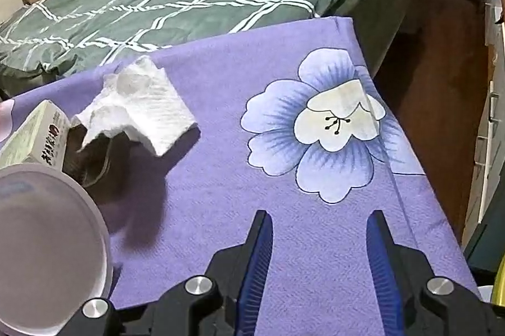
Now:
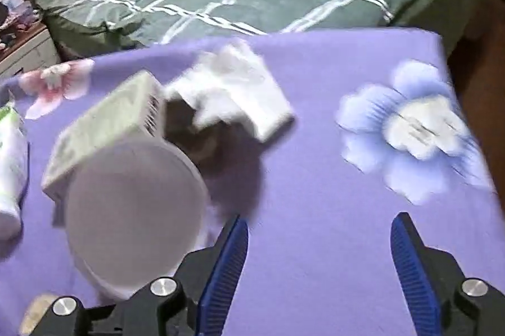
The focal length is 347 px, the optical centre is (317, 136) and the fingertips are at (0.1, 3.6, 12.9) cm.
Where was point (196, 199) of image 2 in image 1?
[92, 225]
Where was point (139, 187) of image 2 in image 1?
[26, 219]
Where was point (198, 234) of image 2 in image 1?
[102, 261]
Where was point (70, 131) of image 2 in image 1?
out of view
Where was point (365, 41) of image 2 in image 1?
[272, 37]
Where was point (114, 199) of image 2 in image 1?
[4, 234]
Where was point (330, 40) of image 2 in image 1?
[235, 42]
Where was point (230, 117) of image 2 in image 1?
[114, 132]
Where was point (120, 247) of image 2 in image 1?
[20, 284]
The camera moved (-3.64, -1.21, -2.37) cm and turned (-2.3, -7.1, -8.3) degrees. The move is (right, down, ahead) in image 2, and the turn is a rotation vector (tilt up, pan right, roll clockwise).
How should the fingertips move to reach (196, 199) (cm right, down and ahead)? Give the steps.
Same point in image 1: (92, 225)
Lens distortion: too large to triangulate
Depth ≈ 18.9 cm
Right of the camera ≈ -7.0 cm
Down from the camera ≈ 3.6 cm
From the fingertips = (right, down, depth) - fingertips = (-7.0, 3.6, 18.9) - (0.1, 3.6, 12.9) = (-7.1, 0.0, 6.0) cm
Would closing now pinch that exact spot? no
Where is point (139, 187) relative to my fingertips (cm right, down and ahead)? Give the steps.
Same point in image 1: (26, 219)
Lens distortion: too large to triangulate
Depth ≈ 16.4 cm
Right of the camera ≈ -9.4 cm
Down from the camera ≈ 2.7 cm
From the fingertips = (right, down, depth) - fingertips = (-9.4, 2.7, 16.4) - (0.1, 3.6, 12.9) = (-9.5, -0.9, 3.5) cm
Would closing now pinch that exact spot? no
